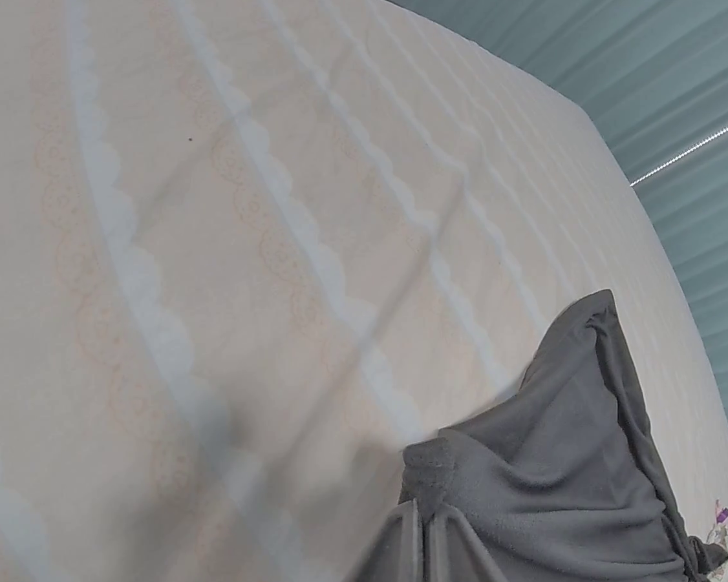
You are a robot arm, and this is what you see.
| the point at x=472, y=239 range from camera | 23.4 cm |
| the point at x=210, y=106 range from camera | 16.7 cm |
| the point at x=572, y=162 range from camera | 50.6 cm |
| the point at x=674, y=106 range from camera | 89.9 cm |
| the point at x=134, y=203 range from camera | 12.8 cm |
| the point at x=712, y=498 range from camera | 37.1 cm |
